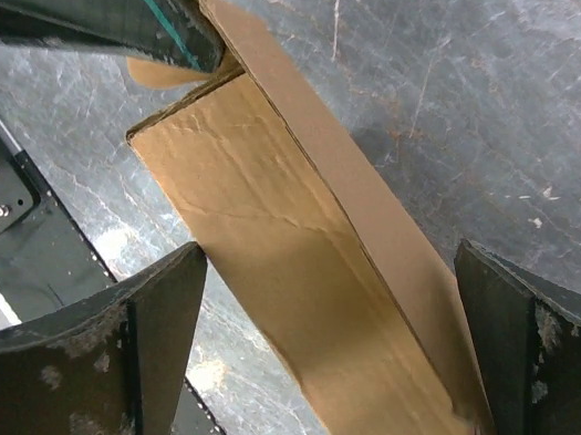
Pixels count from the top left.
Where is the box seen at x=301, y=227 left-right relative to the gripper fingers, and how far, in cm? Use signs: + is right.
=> -1.0
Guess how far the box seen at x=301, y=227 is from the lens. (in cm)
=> 14.2
